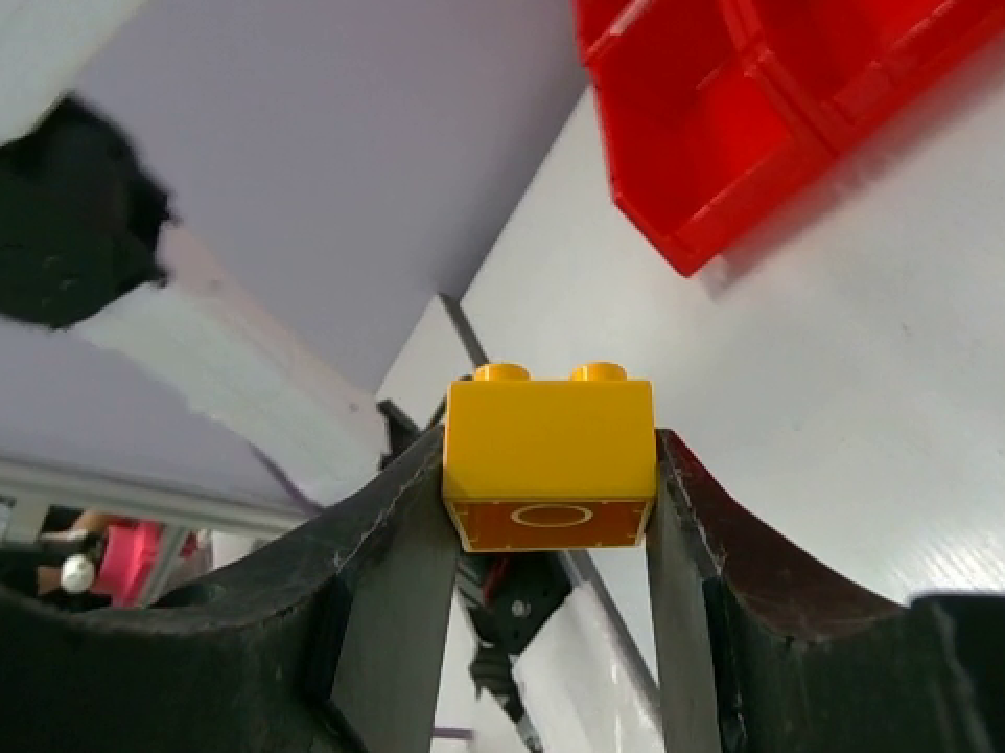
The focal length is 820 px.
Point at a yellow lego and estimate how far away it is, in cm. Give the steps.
Position in the image: (548, 461)
Edge pixels: (443, 459), (654, 454)
Apparent size = sqrt((654 - 443)**2 + (459 - 454)**2) = 211 px
Actual size ~ 3.3 cm
Depth = focal length * actual size / apparent size = 820 * 3.3 / 211 = 12.8 cm
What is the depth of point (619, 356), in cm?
58.4
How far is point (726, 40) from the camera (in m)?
0.570
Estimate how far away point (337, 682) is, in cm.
7.4
